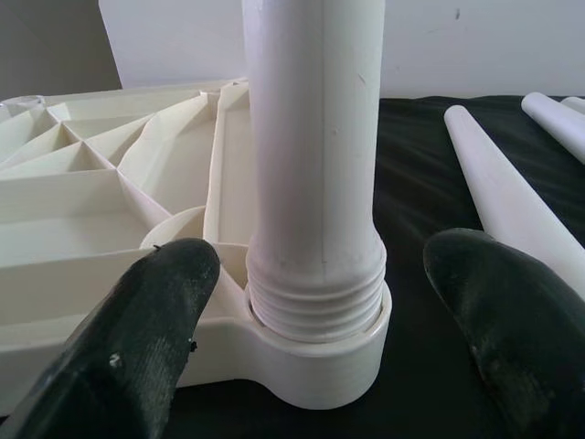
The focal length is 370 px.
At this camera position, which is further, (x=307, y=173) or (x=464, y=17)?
(x=464, y=17)

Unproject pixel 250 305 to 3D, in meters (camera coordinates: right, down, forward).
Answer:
(-0.014, 0.031, 0.124)

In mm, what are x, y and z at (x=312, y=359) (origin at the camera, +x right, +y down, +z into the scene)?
(6, 45, 113)

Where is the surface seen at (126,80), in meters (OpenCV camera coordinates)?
(-0.268, -0.216, 0.592)

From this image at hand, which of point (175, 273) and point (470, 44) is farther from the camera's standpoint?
point (470, 44)

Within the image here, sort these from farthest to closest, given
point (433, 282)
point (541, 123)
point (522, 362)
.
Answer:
point (541, 123)
point (433, 282)
point (522, 362)

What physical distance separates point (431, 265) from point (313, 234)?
0.032m

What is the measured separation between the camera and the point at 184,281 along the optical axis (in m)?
0.081

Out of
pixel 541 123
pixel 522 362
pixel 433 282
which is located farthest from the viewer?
pixel 541 123

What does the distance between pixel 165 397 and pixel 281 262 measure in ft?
0.152

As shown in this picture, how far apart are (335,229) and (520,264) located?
4.4cm

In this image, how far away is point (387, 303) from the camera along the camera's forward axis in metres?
0.128

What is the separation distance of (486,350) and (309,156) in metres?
0.057

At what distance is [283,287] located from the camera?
0.107 metres

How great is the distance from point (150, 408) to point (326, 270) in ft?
0.181

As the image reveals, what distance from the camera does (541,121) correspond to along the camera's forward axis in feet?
1.406

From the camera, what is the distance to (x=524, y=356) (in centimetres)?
6.7

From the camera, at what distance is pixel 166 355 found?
0.228ft

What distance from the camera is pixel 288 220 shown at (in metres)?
0.100

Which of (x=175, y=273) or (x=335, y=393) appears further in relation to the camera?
(x=335, y=393)

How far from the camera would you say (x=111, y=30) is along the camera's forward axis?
571mm

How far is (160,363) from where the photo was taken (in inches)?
2.65

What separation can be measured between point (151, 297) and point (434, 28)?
0.553 m
